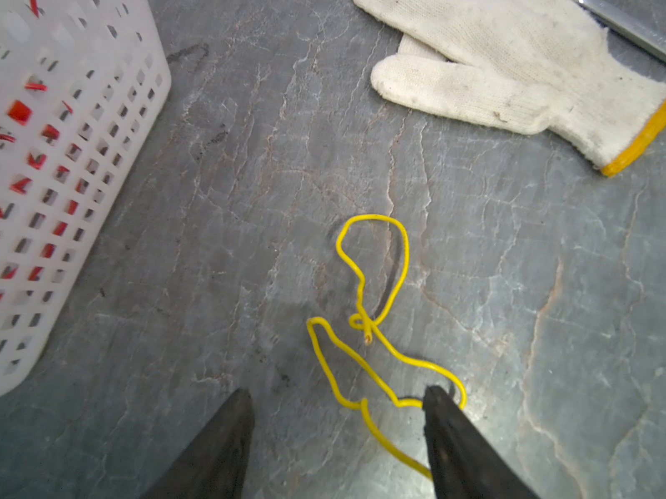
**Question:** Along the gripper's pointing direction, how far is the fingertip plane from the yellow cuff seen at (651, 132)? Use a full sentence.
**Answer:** Projected onto the approach axis, the distance from the fingertips to the yellow cuff seen at (651, 132) comes to 0.11 m.

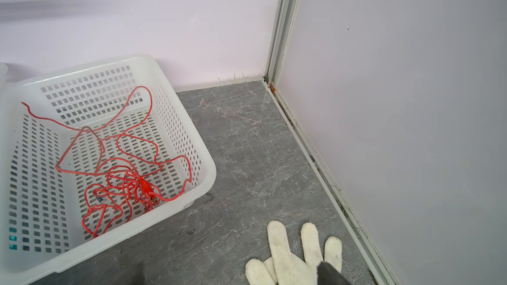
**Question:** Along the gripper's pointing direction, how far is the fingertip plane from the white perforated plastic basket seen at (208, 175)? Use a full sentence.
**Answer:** Projected onto the approach axis, the distance from the fingertips to the white perforated plastic basket seen at (208, 175) comes to 0.17 m.

